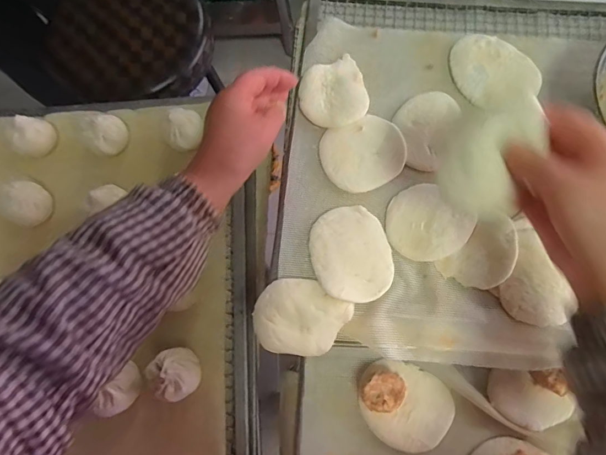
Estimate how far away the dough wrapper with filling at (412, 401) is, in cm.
39.0
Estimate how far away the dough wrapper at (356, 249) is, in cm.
39.5
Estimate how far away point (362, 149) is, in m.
0.418
